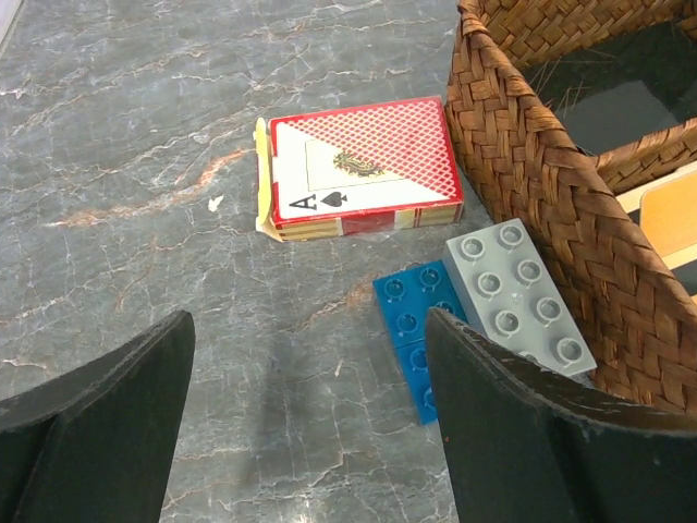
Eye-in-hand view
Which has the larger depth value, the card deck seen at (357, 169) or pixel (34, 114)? pixel (34, 114)
